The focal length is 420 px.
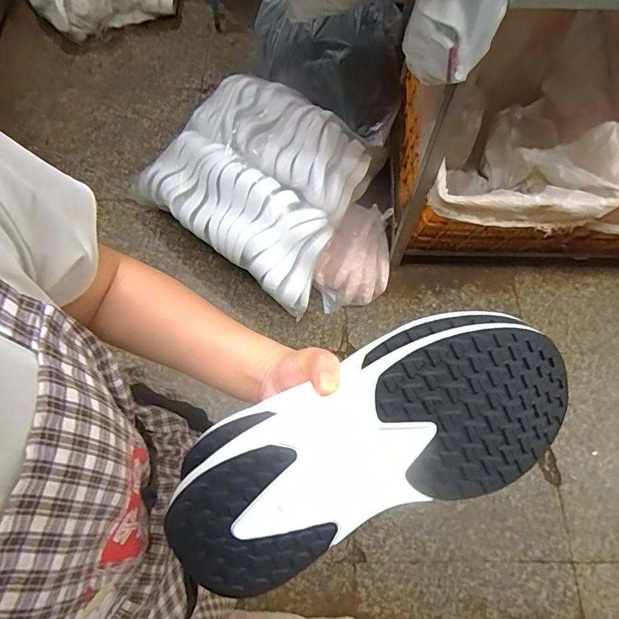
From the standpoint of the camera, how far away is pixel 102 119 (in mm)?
1859

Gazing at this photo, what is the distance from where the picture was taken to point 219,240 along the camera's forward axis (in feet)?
4.37

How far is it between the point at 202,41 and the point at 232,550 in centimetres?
250.4

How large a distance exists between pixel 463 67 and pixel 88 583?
858mm

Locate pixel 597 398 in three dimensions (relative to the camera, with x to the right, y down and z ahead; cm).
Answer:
(93.9, 28.9, 137.0)

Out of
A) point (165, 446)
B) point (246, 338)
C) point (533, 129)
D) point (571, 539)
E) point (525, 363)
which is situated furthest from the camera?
point (533, 129)

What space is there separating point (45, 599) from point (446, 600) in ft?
4.15

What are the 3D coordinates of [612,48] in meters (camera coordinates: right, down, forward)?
(0.850, -0.732, 1.180)

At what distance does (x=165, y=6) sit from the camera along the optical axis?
2094 millimetres

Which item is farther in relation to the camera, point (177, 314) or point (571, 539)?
point (571, 539)

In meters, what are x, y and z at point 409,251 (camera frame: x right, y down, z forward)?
(0.342, -0.200, 1.443)

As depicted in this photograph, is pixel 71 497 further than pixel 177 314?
No

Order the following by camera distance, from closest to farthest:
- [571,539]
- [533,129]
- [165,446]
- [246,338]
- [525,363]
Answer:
[525,363], [246,338], [165,446], [571,539], [533,129]

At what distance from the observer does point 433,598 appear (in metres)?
1.15

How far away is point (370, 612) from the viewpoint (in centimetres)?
113.1

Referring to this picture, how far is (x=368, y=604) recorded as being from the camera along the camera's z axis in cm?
113.9

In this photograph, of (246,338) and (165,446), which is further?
(165,446)

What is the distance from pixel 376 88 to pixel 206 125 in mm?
585

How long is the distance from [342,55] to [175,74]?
3.322ft

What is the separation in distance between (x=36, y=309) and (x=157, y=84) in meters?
2.18

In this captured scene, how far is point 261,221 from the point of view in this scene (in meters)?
1.29

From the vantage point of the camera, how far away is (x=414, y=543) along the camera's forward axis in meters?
1.19

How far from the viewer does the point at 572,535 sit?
1218mm
